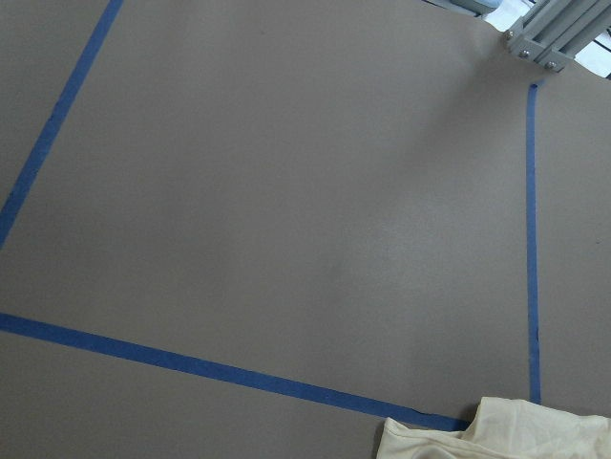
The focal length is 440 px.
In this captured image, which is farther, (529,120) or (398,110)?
(529,120)

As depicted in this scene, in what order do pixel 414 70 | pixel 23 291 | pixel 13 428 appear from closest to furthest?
pixel 13 428 → pixel 23 291 → pixel 414 70

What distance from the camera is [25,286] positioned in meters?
0.27

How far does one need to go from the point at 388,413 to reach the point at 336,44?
1.035 ft

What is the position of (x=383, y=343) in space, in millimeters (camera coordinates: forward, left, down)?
(324, -56, 81)

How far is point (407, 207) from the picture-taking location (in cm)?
36.9

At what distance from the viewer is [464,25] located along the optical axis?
46.4cm

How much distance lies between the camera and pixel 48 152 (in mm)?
305

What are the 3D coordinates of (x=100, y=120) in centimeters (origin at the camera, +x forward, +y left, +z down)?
(32.3, 14.9, -8.2)

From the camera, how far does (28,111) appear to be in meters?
0.31

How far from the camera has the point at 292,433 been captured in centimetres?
28.7

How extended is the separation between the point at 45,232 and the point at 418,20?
0.39 m

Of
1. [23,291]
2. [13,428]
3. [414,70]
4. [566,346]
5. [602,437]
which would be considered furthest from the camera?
[414,70]

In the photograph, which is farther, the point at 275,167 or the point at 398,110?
the point at 398,110

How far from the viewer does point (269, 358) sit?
299 mm

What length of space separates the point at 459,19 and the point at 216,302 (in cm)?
38.6

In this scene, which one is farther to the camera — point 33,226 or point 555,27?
point 555,27

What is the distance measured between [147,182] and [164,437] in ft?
0.56

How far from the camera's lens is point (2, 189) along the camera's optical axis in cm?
28.9

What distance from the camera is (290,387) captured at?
0.30m

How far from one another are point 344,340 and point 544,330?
17.7 cm

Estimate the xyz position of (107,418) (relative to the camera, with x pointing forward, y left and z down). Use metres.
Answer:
(0.263, 0.118, 0.110)

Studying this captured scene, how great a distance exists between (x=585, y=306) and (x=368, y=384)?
0.22 metres
